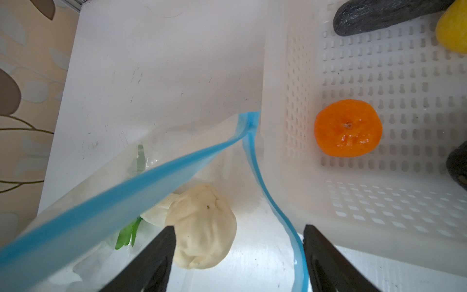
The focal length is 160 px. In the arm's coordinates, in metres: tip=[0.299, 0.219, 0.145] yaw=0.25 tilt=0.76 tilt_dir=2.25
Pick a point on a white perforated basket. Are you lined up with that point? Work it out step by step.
White perforated basket: pixel (385, 202)
Where the gripper would land, going straight down: (274, 203)
Offset right in the image: about 0.100 m
Offset up in the image: about 0.012 m
Image right, in the arm's axes = (cos(yaw), sin(yaw)) = (cos(0.25), sin(0.25)) = (0.969, 0.247)
Image up, in the arm's axes = (-sin(yaw), cos(yaw)) = (-0.247, 0.969)
Move = offset right * image right + offset up * image up = 0.100 * (0.969, 0.247) + 0.012 * (-0.247, 0.969) = (0.094, 0.036) m
Target = tip + move = (0.299, 0.219) + (0.094, 0.036) = (0.393, 0.255) m
Length of the move = sqrt(0.094^2 + 0.036^2) = 0.101 m
Lined up (within 0.02 m)? 0.101 >= 0.02, so no
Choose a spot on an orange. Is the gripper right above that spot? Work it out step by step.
Orange: pixel (347, 123)
Where the gripper would land, going straight down: (274, 203)
Offset right in the image: about 0.081 m
Offset up in the image: about 0.078 m
Image right, in the arm's axes = (cos(yaw), sin(yaw)) = (cos(0.25), sin(0.25)) = (0.969, 0.247)
Image up, in the arm's axes = (-sin(yaw), cos(yaw)) = (-0.247, 0.969)
Move = offset right * image right + offset up * image up = 0.081 * (0.969, 0.247) + 0.078 * (-0.247, 0.969) = (0.059, 0.096) m
Target = tip + move = (0.299, 0.219) + (0.059, 0.096) = (0.358, 0.315) m
Length of the move = sqrt(0.059^2 + 0.096^2) = 0.113 m
Lined up (within 0.02 m)? 0.113 >= 0.02, so no
